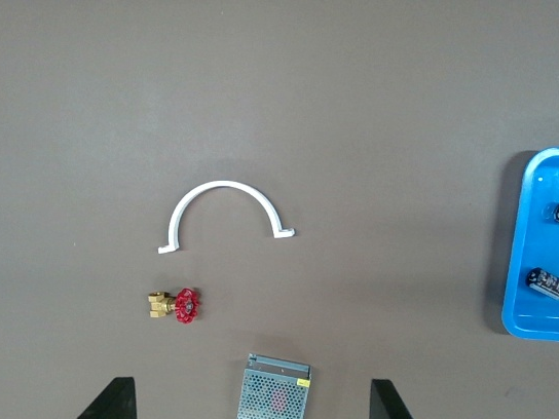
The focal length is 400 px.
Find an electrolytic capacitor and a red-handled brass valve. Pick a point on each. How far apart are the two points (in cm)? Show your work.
Electrolytic capacitor: pixel (543, 281), depth ≈ 54.3 cm
Red-handled brass valve: pixel (184, 305), depth ≈ 57.6 cm
Offset in the image plane ≈ 50.1 cm
Depth offset = 57.6 − 54.3 = 3.3 cm
Distance = √(offset in the image plane² + depth offset²) = √(50.1² + 3.3²) = 50.2 cm
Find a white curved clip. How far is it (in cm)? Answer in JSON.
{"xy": [280, 233], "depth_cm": 56.4}
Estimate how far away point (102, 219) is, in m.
0.605
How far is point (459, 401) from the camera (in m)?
0.613
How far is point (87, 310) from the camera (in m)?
0.633
